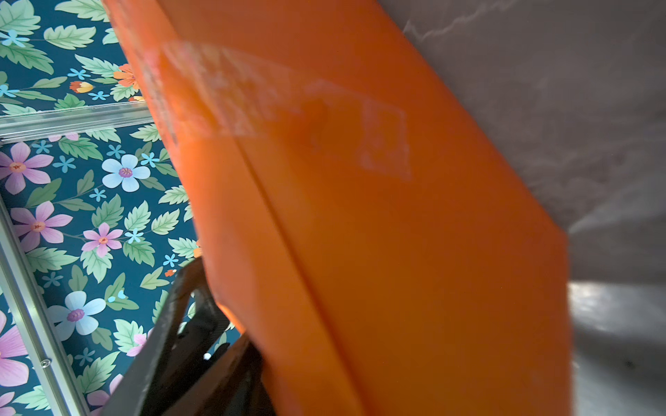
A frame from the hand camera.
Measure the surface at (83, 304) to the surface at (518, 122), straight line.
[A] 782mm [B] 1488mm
[A] 782mm
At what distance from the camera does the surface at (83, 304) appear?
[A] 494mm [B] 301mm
[A] 494mm
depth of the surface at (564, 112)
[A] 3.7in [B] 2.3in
[B] 2.3in
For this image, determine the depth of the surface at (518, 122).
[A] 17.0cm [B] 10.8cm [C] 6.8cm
[C] 6.8cm
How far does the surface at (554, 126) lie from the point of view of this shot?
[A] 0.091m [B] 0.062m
[B] 0.062m
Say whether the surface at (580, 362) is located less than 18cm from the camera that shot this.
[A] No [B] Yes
[B] Yes
